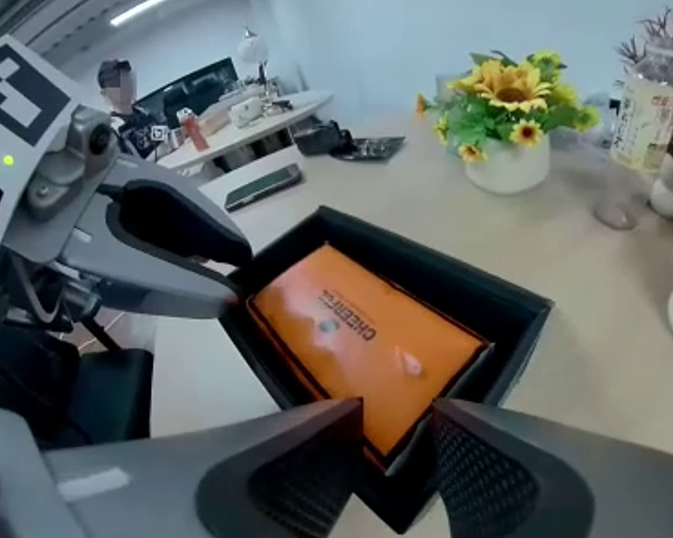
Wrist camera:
How far back from the lens is the spot at pixel (245, 121)? Reply in plain English.
Answer:
About 120.0 centimetres from the camera.
From the camera, how far is the spot at pixel (491, 433)? Reply in plain English.
Answer:
I'd say 6.9 centimetres.
Tell me how far into the scene the spot at pixel (442, 378) sits, measured from the camera. Reply in plain English.
Answer:
Somewhere near 12.3 centimetres.
How far is the spot at pixel (540, 440) from me, looking through this camera? Reply in plain English.
Answer:
About 5.8 centimetres.
Along the viewing direction, how far away is the spot at pixel (548, 51)? Reply in plain English.
Answer:
About 22.3 centimetres.
Which of the spot at pixel (440, 62) and the spot at pixel (179, 159) is the camera farther from? Reply in plain English.
Answer:
That would be the spot at pixel (179, 159).
